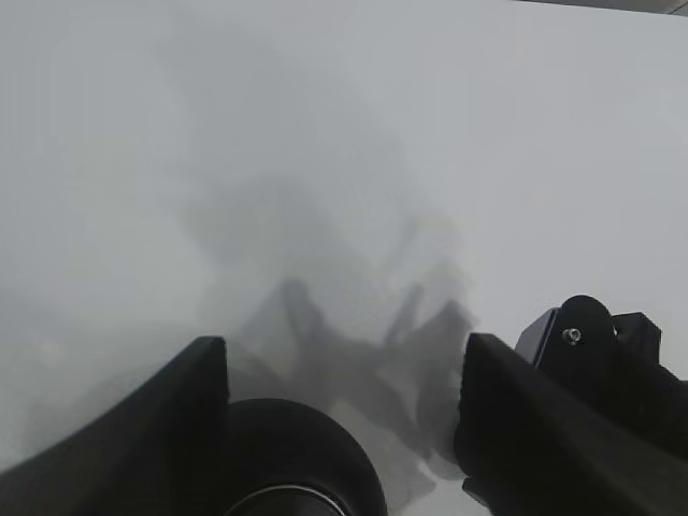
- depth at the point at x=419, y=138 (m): 0.41
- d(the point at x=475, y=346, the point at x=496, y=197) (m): 0.33
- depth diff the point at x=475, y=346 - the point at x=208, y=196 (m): -0.24
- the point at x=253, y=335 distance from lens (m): 0.34
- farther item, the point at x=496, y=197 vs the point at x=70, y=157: point at x=496, y=197
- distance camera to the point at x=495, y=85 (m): 0.45
